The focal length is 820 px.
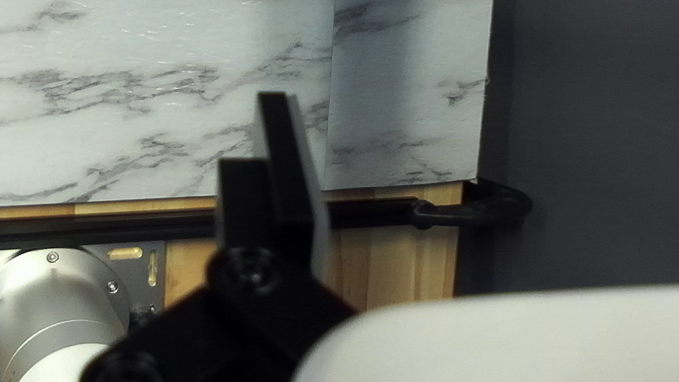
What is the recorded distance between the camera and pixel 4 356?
1.754 feet

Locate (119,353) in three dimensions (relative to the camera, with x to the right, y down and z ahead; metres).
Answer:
(-0.026, 0.020, 0.098)

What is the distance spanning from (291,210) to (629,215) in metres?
0.640

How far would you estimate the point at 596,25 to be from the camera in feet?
2.305

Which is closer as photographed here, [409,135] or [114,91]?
[114,91]

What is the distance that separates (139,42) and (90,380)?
54.4 cm

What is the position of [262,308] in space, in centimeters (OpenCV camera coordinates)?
(-1.0, 1.4, 10.1)

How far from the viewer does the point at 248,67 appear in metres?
0.655

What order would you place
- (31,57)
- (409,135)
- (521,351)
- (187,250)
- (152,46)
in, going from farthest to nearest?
(409,135), (187,250), (152,46), (31,57), (521,351)

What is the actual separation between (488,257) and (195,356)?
2.445 ft

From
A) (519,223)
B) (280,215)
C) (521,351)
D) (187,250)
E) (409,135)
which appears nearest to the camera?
(521,351)

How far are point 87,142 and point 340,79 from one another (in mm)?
220

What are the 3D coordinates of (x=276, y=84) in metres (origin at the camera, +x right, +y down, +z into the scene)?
(-0.052, -0.087, 0.669)

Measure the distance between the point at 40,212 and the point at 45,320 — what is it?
0.125 m

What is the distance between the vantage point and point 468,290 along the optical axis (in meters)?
0.827

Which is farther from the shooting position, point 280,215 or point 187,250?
point 187,250

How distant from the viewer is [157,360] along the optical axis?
0.323 ft

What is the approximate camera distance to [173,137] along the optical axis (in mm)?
639

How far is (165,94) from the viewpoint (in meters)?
0.627

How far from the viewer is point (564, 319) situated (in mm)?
85

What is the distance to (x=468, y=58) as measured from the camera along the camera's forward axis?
2.454ft

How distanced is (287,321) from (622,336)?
0.117 feet

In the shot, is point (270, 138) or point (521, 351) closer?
point (521, 351)
